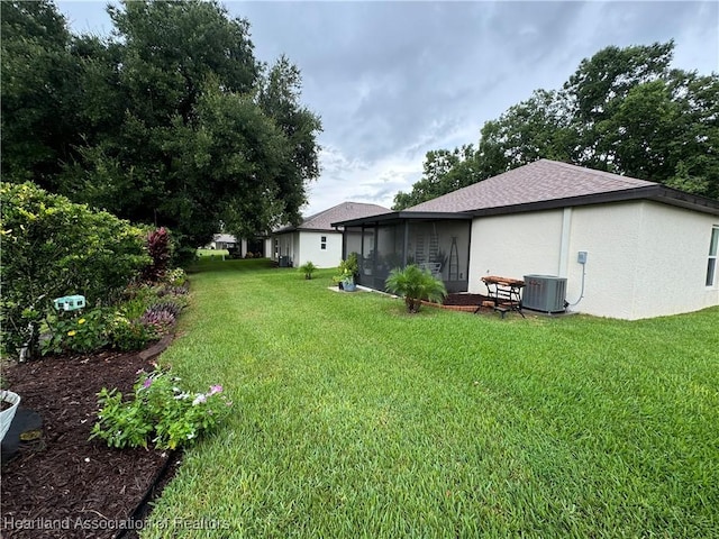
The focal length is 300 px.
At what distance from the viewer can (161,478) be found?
1.96 meters

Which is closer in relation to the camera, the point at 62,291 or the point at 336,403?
the point at 336,403

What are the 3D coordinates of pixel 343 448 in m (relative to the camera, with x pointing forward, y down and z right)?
(2.29, 1.35, -0.12)

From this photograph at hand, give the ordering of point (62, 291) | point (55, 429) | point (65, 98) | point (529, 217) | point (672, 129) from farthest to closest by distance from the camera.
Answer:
point (672, 129) > point (65, 98) > point (529, 217) > point (62, 291) > point (55, 429)

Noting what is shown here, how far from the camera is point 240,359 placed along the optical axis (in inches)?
160

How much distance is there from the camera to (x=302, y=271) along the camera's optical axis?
14055 millimetres

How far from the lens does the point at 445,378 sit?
354 centimetres

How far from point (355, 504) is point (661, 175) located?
81.1ft

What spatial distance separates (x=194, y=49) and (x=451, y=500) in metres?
19.4

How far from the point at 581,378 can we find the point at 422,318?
315 centimetres

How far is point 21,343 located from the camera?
365 centimetres

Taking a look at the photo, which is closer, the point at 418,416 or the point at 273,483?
the point at 273,483

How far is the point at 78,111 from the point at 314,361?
55.8 feet

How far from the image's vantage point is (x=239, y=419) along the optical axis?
2.65 metres

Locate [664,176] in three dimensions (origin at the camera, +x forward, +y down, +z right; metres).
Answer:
(17.42, -5.31, 17.46)

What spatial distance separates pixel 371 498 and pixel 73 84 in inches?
746

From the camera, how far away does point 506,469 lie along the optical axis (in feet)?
6.75

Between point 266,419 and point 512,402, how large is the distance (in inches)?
92.1

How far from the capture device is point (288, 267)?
66.6 ft

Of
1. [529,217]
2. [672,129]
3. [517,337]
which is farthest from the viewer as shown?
[672,129]

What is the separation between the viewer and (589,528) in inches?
64.6

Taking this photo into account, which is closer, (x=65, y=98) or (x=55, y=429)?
(x=55, y=429)

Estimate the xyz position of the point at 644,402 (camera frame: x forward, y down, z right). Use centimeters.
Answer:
(295, 129, 276)
